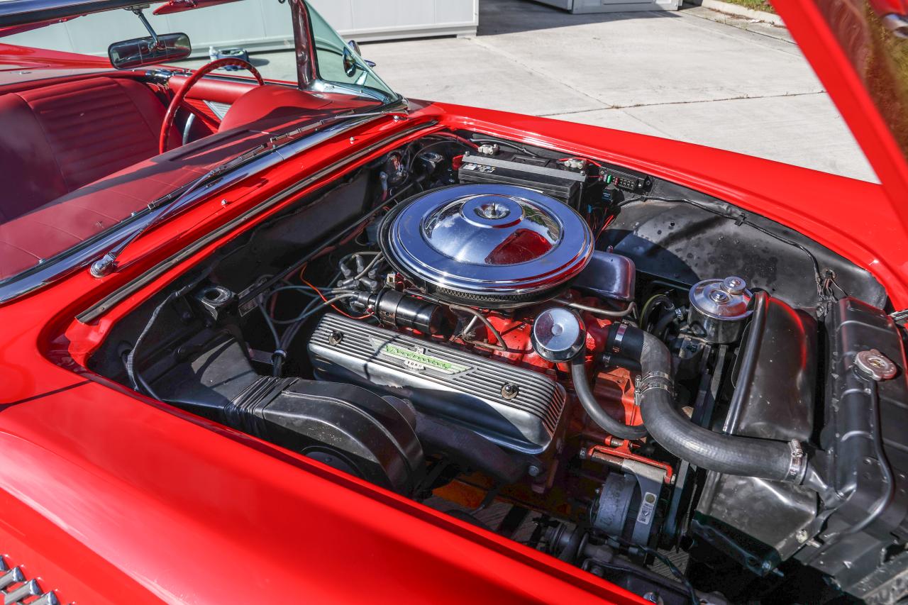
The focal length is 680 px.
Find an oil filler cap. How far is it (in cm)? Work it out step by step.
Location: (557, 334)
Endpoints: (535, 352), (579, 318)
Span in the image = sqrt((579 - 535)^2 + (352 - 318)^2) = 56 px
Real span: about 8.8 cm
Depth = focal length * real span / span in the image = 680 * 8.8 / 56 = 106.9 cm
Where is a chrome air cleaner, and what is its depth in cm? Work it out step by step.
Location: (486, 245)
Endpoints: (379, 237), (591, 250)
Span in the image = sqrt((591 - 379)^2 + (250 - 237)^2) = 212 px
Real span: about 37.9 cm
Depth = focal length * real span / span in the image = 680 * 37.9 / 212 = 121.6 cm
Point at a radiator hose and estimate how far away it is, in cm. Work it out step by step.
Location: (696, 434)
Endpoints: (572, 365), (799, 481)
Span in the image = sqrt((799 - 572)^2 + (481 - 365)^2) = 255 px
Real span: about 35.3 cm
Depth = focal length * real span / span in the image = 680 * 35.3 / 255 = 94.1 cm
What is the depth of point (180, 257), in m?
1.123
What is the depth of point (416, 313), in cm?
123.0
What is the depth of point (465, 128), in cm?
173.7
